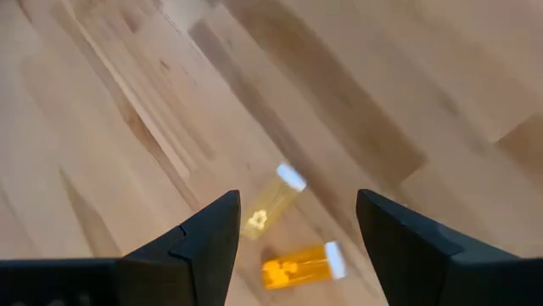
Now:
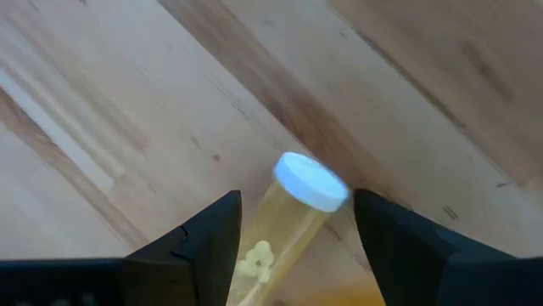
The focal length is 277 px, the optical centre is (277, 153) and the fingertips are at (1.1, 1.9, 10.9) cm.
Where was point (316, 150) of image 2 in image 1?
[298, 169]
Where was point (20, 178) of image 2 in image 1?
[135, 165]
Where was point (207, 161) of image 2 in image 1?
[243, 166]
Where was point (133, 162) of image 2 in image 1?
[202, 162]
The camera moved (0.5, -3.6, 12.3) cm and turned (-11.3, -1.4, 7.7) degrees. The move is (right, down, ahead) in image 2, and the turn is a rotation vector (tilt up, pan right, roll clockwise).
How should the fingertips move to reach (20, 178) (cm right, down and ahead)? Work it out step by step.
In image 1: (135, 165)
Lens distortion: small
With the camera's turn undone = (135, 165) rotated by (11.3, 1.4, -7.7) degrees = (142, 129)
Shift in x = 142 − 20 = 122 px
Pixels from centre = 142 − 277 = -135 px
Depth = (focal length × move right − pixels from centre × move ahead) / shift = (277 × 0.5 − (-135) × 12.3) / 122 = (138.5 − (-1660.5)) / 122 = 1799 / 122 = 14.7 cm
Right of the camera ≈ -13.8 cm
Down from the camera ≈ 1.4 cm
Offset = (right, down, depth) − fingertips = (-13.8, 1.4, 14.7) − (1.1, 1.9, 10.9) = (-14.9, -0.5, 3.8) cm
Would the fingertips close on that exact spot? no
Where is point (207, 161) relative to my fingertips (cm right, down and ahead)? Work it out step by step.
In image 1: (243, 166)
Lens distortion: small
With the camera's turn undone = (243, 166) rotated by (11.3, 1.4, -7.7) degrees = (248, 115)
Shift in y = 115 − 161 = -46 px
Pixels from centre = 115 − 153 = -38 px
Depth = (focal length × move down − pixels from centre × move ahead) / shift = (277 × (-3.6) − (-38) × 12.3) / (-46) = (-997.2 − (-467.4)) / (-46) = -529.8 / (-46) = 11.5 cm
Right of the camera = (x − centre x) × depth / focal length = (207 − 277) × 11.5 / 277 = -2.9 cm
Down from the camera = (y − centre y) × depth / focal length = (161 − 153) × 11.5 / 277 = 0.3 cm
Offset = (right, down, depth) − fingertips = (-2.9, 0.3, 11.5) − (1.1, 1.9, 10.9) = (-4.0, -1.6, 0.6) cm
Would the fingertips close on that exact spot? maybe
